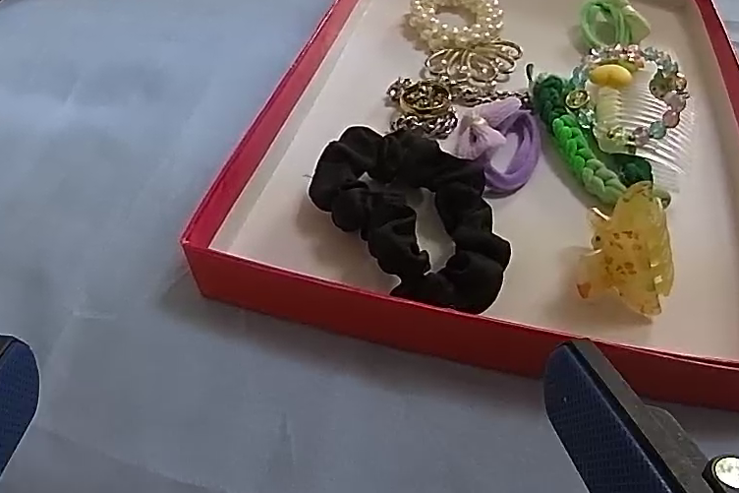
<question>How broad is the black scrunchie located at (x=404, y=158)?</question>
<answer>75 millimeters</answer>
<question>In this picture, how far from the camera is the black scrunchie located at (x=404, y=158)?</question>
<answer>230 millimeters</answer>
